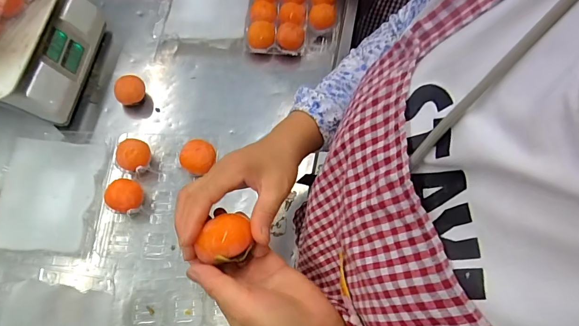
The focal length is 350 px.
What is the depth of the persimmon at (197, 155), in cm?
57.0
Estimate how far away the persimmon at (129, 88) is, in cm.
63.1
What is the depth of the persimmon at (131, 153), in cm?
58.0
